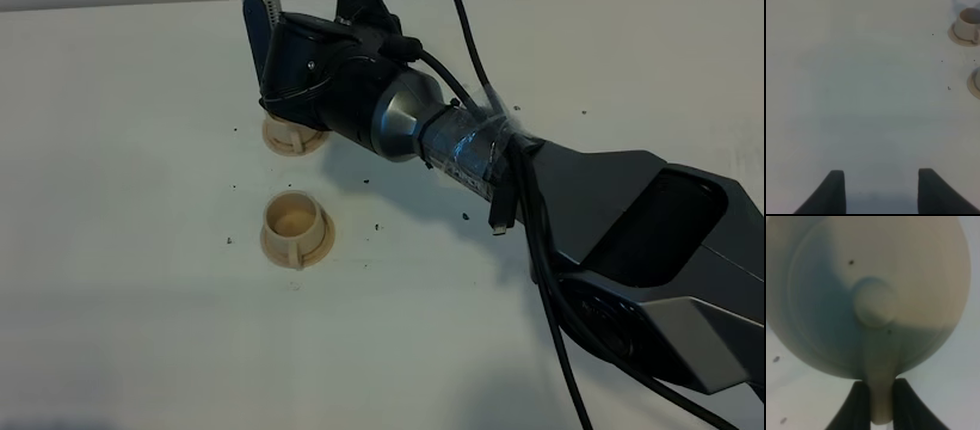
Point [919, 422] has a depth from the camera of 0.082 m.
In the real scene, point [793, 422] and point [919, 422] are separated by 0.248 m, point to point.
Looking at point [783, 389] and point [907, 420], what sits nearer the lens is point [907, 420].
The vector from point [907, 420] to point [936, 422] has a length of 0.009 m.
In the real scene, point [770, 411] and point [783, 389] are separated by 0.024 m, point to point.
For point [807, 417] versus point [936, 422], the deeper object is point [807, 417].
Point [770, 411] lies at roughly 0.260 m from the camera.
